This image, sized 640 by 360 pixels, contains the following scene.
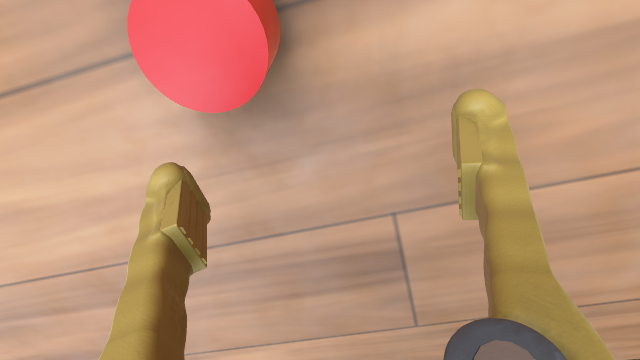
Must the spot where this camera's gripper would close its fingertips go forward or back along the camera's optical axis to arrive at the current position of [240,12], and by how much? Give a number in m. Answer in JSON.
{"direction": "back", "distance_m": 0.034}

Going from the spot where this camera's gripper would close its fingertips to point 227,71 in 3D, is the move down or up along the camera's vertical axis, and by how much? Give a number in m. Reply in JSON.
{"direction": "up", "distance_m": 0.027}

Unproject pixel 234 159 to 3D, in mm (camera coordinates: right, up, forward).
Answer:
(-45, 11, 179)

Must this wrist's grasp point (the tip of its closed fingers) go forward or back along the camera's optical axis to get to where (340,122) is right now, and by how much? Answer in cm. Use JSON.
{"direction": "forward", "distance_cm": 2.9}

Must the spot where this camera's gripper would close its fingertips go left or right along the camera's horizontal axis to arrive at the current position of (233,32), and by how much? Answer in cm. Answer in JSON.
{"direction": "left", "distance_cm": 2.6}

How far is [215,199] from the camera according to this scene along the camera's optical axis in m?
0.196

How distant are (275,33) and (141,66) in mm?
46

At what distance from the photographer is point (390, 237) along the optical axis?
0.686 ft

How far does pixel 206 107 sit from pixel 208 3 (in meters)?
0.034

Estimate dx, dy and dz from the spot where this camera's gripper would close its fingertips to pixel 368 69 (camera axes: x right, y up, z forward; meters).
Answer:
(0.022, 0.040, 0.014)

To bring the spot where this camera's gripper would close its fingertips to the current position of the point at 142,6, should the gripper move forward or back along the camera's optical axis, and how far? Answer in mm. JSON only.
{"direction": "back", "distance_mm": 34}

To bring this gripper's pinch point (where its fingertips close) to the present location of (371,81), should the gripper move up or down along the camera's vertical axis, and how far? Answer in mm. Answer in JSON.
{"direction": "up", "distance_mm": 36}

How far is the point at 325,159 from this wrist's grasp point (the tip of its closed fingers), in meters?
0.042

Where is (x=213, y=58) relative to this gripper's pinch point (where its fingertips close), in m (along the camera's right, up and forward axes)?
(-0.034, 0.030, -0.026)

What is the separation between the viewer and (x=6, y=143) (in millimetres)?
178

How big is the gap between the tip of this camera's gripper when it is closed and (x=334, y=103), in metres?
0.037

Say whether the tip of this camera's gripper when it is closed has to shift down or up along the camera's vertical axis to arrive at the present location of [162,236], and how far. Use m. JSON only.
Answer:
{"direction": "down", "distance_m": 0.026}

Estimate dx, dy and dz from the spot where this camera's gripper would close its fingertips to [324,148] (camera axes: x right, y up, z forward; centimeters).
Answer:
(0.3, 0.7, 3.8)

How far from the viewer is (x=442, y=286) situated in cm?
23.5

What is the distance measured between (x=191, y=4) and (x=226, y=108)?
1.31 inches
